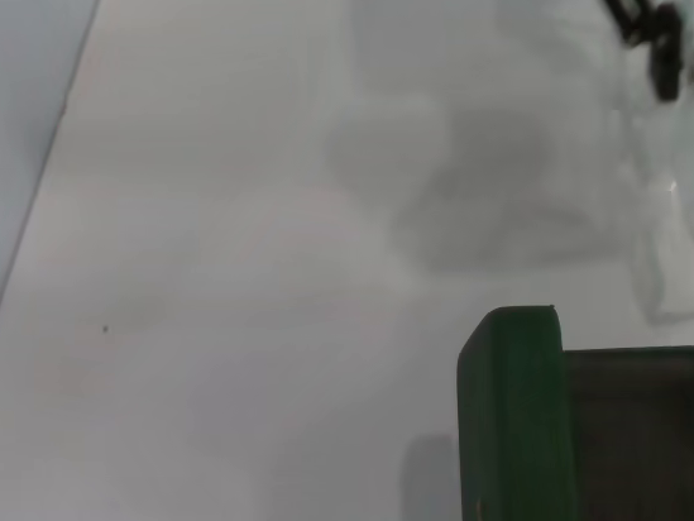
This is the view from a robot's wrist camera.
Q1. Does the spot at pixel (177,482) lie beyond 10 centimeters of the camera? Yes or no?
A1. yes

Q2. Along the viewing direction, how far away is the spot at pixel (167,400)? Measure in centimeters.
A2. 36.6 centimeters

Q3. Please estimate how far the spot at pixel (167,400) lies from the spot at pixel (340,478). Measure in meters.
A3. 0.094 meters

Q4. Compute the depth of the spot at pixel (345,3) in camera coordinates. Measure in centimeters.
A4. 42.0 centimeters

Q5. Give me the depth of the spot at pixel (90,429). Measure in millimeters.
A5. 372 millimeters

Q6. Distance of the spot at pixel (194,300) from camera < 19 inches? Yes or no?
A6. yes

